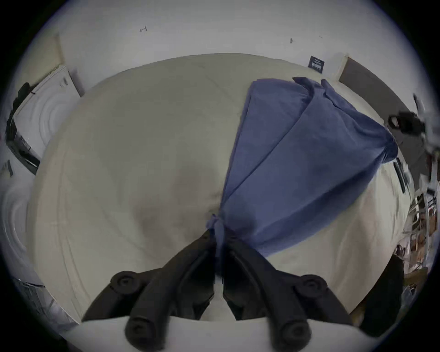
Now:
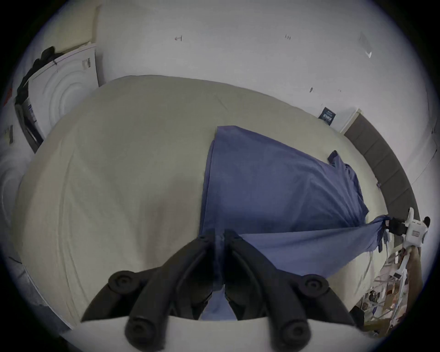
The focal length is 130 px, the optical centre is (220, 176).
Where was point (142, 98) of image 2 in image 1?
[122, 86]
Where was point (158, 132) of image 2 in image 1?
[140, 100]
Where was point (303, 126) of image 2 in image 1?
[291, 71]
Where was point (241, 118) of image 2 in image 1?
[222, 70]
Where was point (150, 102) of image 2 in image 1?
[130, 85]
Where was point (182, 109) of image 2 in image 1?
[160, 79]
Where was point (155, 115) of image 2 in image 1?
[136, 90]
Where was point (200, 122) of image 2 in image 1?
[180, 81]
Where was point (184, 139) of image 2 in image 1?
[165, 95]
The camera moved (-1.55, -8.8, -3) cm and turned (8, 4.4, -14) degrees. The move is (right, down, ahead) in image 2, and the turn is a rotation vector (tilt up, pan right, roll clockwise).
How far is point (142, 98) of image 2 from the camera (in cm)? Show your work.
Same point in image 1: (122, 86)
Lens distortion: too large to triangulate
Depth by eye: about 38.3 cm
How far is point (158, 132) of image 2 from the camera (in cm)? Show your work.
Same point in image 1: (140, 100)
Lens distortion: too large to triangulate
Depth by eye: about 28.2 cm
